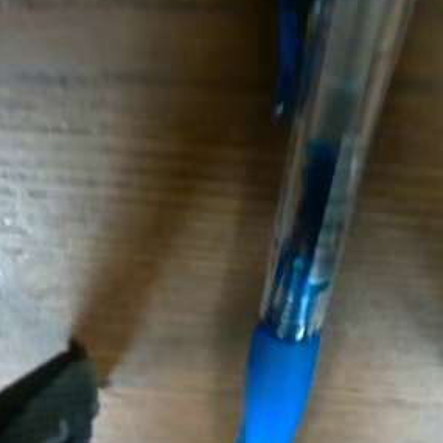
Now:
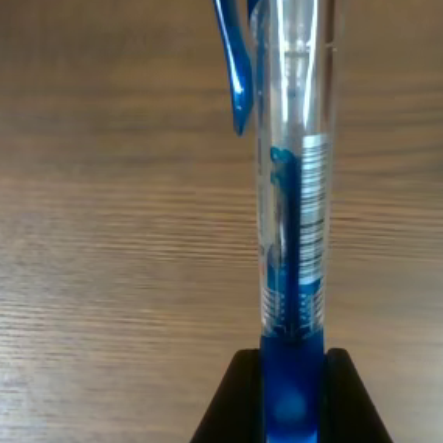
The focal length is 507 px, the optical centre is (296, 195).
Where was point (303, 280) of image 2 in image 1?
moved
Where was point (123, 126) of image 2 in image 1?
out of view
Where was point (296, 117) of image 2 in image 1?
moved
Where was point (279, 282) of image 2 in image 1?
on the gripper
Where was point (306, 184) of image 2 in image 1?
moved
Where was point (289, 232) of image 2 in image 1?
on the gripper
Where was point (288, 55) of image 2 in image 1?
moved
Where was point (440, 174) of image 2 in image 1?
out of view
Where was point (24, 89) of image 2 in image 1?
out of view
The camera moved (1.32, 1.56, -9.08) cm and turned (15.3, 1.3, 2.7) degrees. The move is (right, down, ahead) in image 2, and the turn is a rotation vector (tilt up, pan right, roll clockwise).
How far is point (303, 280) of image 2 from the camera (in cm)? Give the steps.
In image 1: it moved, so can't triangulate
Estimated depth: about 7.8 cm
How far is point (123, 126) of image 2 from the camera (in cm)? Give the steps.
In image 1: out of view, so can't triangulate
Estimated depth: about 15.8 cm
